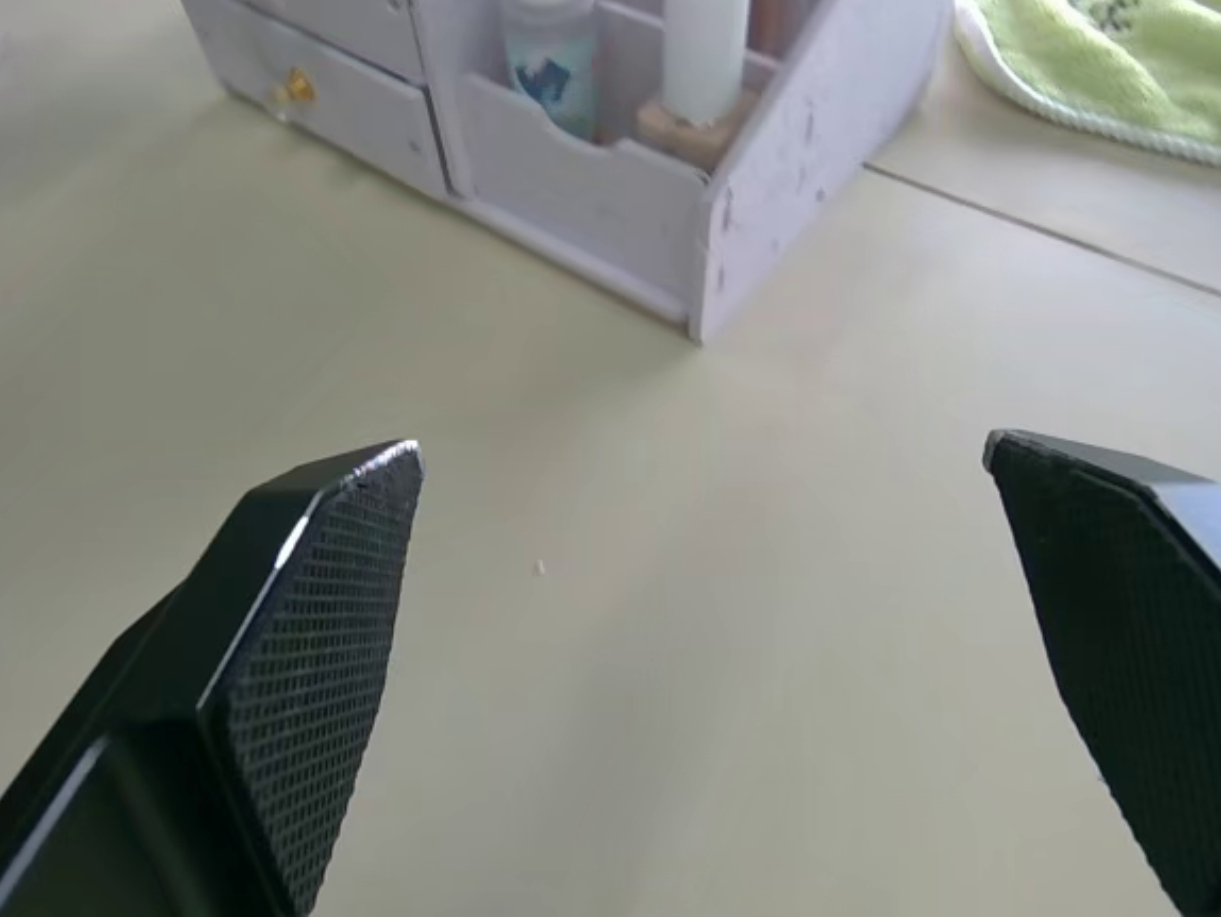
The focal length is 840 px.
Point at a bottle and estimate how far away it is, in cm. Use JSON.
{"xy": [552, 39], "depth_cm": 26.1}
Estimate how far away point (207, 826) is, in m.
0.056
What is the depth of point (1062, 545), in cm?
8.4
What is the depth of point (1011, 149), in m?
0.365
